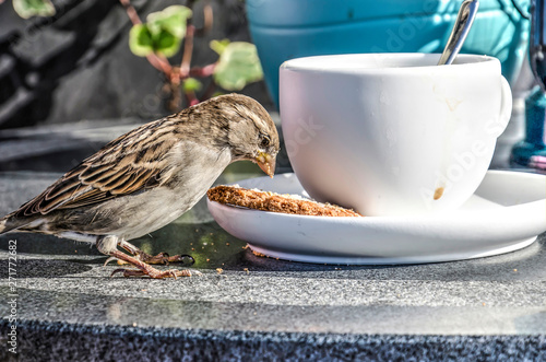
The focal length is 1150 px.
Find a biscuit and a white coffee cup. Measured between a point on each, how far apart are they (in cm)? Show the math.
Biscuit: at (275, 202), depth: about 46.7 cm
White coffee cup: at (393, 128), depth: about 46.7 cm
Gap in the image plane: about 5.6 cm
Depth gap = 46.7 - 46.7 = 0.0 cm
Distance = sqrt(gap in the image plane^2 + depth gap^2) = sqrt(5.6^2 + 0.0^2) = 5.6 cm
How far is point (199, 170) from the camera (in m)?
0.478
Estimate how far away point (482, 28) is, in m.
0.637
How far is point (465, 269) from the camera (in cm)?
45.9
